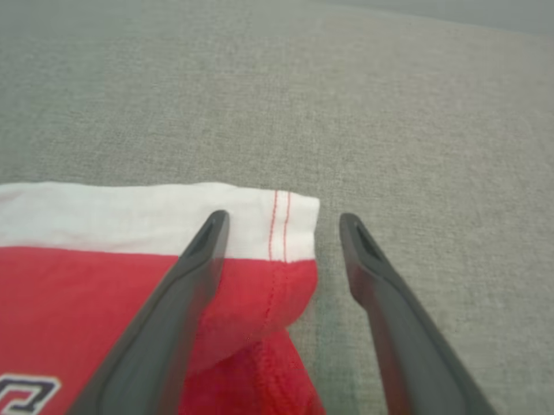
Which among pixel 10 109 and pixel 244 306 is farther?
pixel 10 109

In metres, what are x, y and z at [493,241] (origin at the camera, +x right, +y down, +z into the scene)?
(0.110, 0.017, 0.136)

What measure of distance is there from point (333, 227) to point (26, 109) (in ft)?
0.612

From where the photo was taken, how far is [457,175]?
0.504ft

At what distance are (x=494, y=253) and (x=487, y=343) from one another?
1.72 inches

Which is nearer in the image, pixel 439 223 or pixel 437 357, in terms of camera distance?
pixel 437 357

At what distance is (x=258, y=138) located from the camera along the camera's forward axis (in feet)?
0.518

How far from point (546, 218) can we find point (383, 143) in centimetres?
9.8

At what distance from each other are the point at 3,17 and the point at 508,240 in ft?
1.245

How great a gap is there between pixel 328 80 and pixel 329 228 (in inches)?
4.23

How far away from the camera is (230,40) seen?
7.99 inches

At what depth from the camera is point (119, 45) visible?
194mm

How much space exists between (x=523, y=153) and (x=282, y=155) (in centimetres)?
15.2

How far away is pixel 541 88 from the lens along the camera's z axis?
0.661 ft

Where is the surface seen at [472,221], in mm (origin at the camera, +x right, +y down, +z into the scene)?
(101, 7, 141)

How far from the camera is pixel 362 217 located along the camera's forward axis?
138mm

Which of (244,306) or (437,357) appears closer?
(437,357)

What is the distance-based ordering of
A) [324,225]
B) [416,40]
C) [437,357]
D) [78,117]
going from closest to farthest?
[437,357] < [324,225] < [78,117] < [416,40]

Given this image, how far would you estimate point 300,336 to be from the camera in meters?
0.114

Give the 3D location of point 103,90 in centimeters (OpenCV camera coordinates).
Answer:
(-10.5, -7.1, 17.1)

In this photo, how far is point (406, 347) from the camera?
61mm

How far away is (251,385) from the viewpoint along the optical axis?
100 mm

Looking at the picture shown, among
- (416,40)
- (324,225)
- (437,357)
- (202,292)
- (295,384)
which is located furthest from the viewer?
(416,40)
